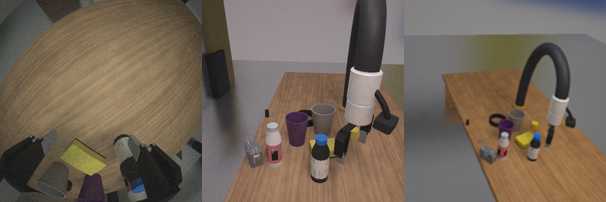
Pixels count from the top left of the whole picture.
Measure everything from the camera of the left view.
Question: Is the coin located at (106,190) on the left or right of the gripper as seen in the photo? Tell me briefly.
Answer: The coin located at (106,190) lies to the gripper's right.

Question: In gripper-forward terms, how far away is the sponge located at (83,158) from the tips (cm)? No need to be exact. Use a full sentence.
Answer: Counting only the direction the gripper points, the sponge located at (83,158) is ahead of the jaw tips by 4 centimetres.

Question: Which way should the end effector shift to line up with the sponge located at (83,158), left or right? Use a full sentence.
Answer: Aligning the TCP with the sponge located at (83,158) requires a shift to the left.

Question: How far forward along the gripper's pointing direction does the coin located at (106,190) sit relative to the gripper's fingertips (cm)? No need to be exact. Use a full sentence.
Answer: In the pointing direction, the distance still to close between the jaws and the coin located at (106,190) is 8 centimetres.

